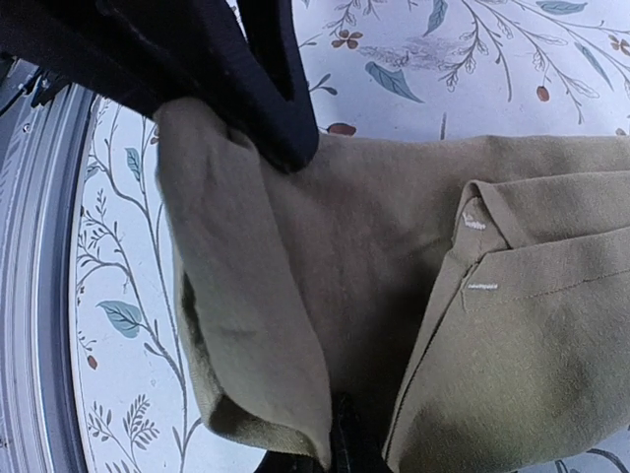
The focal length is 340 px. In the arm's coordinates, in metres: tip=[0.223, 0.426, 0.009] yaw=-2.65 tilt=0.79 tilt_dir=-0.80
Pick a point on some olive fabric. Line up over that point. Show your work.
Olive fabric: at (443, 281)
Spot straight below the gripper: (321, 405)
Gap right in the picture: about 0.038 m
Gap up in the picture: about 0.035 m
Picture right, in the arm's axes = (cos(yaw), sin(yaw)) = (cos(-2.65), sin(-2.65)) = (-0.882, -0.472)
Picture up, in the arm's axes = (-sin(yaw), cos(yaw)) = (0.472, -0.882)
Move = gap right * picture right + gap up * picture up = 0.038 * (-0.882, -0.472) + 0.035 * (0.472, -0.882) = (-0.017, -0.049) m
New position = tip + move = (0.223, 0.426) + (-0.017, -0.049) = (0.206, 0.377) m
Distance to move = sqrt((-0.017)^2 + (-0.049)^2) = 0.052 m
Lined up before moving (within 0.02 m)? 0.052 >= 0.02, so no
